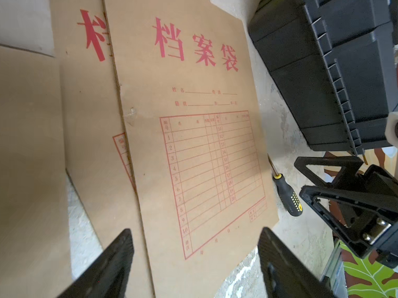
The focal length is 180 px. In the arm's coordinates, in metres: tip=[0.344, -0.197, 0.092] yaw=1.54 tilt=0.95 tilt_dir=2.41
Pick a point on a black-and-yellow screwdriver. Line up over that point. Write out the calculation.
Black-and-yellow screwdriver: pixel (287, 197)
Going straight down, the gripper lands at: (136, 214)
Error right in the image ~ 0.288 m
Error up in the image ~ -0.004 m
Image right, in the arm's axes = (cos(yaw), sin(yaw)) = (cos(1.54), sin(1.54)) = (0.031, 1.000)
Image up, in the arm's axes = (-sin(yaw), cos(yaw)) = (-1.000, 0.031)
Move = error right * image right + error up * image up = 0.288 * (0.031, 1.000) + (-0.004) * (-1.000, 0.031) = (0.013, 0.288) m
Target = tip + move = (0.344, -0.197) + (0.013, 0.288) = (0.357, 0.091) m
Length of the move = sqrt(0.013**2 + 0.288**2) = 0.288 m
Lined up already (within 0.02 m)? 0.288 >= 0.02, so no
